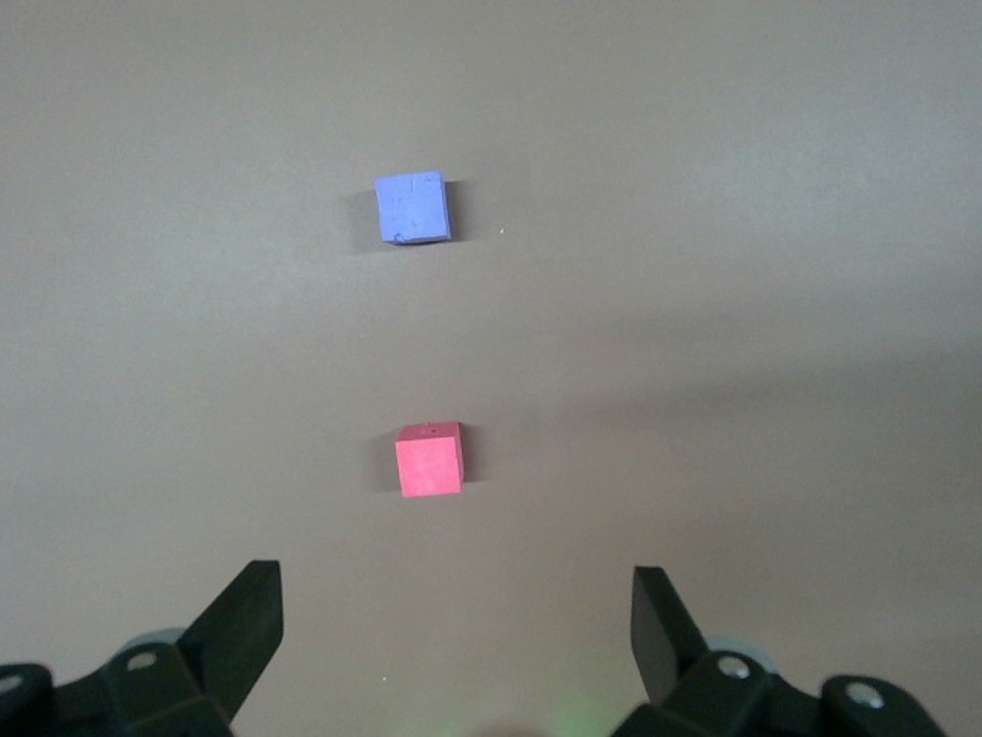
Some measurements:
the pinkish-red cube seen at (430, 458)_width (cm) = 6.9
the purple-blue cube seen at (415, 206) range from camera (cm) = 55.2
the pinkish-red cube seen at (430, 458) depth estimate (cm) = 59.2
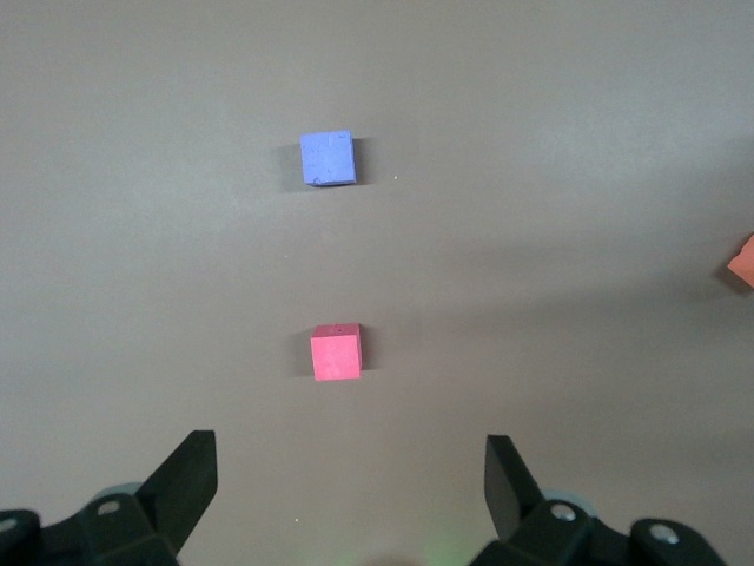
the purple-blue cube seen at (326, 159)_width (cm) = 6.8
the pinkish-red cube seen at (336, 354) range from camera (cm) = 59.2
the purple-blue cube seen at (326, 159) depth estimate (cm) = 55.1
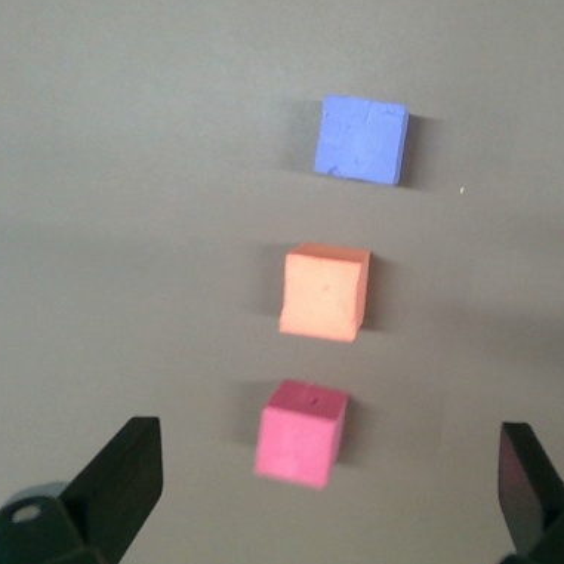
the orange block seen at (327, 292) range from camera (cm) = 44.1
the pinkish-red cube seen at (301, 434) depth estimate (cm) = 46.2
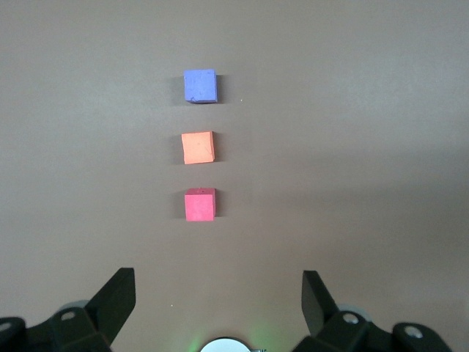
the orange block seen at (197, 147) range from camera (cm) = 58.2
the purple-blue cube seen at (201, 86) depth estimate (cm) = 56.3
